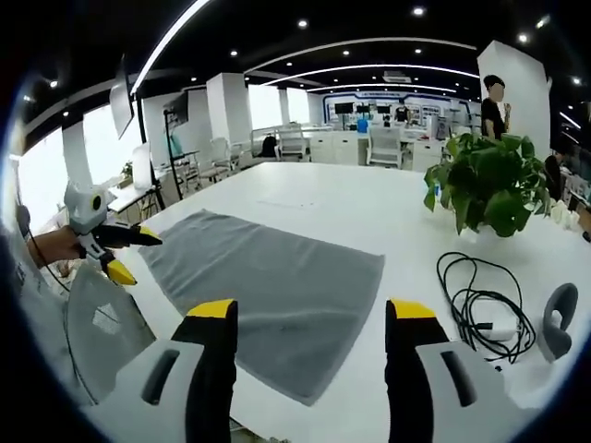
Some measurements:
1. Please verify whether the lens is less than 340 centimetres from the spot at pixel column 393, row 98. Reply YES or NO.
NO
